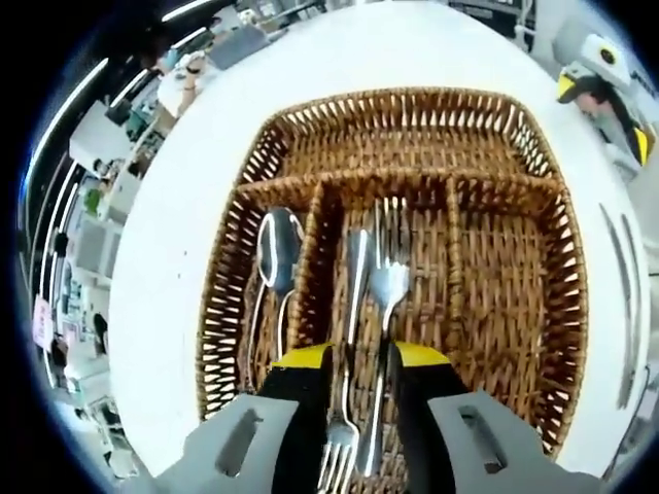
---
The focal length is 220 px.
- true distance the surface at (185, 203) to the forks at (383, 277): 33 centimeters
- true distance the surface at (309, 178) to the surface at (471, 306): 14 centimeters
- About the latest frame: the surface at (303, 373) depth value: 8 centimeters
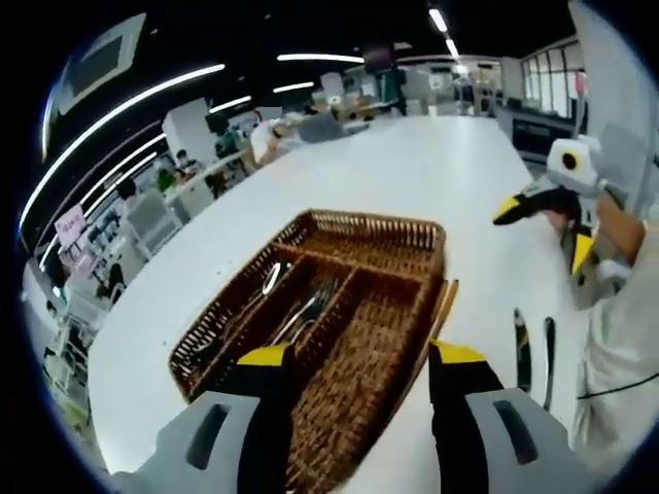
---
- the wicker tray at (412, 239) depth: 31 centimeters
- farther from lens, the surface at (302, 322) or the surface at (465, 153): the surface at (465, 153)
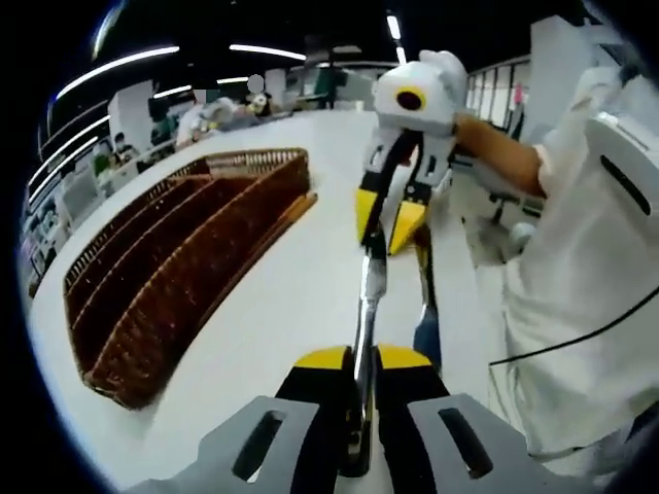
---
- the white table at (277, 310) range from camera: 15 centimeters
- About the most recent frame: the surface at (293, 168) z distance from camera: 24 centimeters
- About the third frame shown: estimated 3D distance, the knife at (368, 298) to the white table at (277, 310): 7 centimeters
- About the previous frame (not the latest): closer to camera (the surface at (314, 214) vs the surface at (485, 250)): the surface at (485, 250)
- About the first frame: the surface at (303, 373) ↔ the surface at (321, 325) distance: 6 centimeters
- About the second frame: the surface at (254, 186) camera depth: 81 centimeters
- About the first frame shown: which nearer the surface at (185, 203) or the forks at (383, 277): the forks at (383, 277)
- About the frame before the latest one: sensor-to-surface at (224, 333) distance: 27 centimeters
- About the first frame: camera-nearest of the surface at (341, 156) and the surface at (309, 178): the surface at (309, 178)
